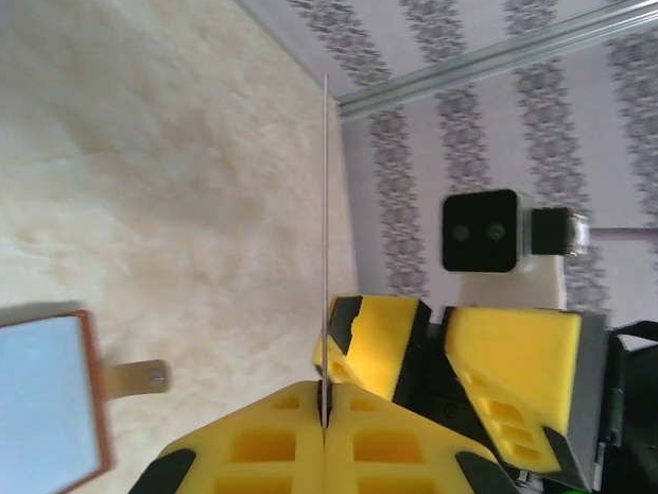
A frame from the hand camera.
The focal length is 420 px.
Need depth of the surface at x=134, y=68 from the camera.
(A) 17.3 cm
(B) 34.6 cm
B
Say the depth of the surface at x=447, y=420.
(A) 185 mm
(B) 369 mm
A
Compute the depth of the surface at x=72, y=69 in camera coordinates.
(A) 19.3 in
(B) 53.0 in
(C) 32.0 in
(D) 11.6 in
D
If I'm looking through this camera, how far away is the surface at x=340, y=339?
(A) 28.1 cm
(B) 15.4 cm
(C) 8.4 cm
B
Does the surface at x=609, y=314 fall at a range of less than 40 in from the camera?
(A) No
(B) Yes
B
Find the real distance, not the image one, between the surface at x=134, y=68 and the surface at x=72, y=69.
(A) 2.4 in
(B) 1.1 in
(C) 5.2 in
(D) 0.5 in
A
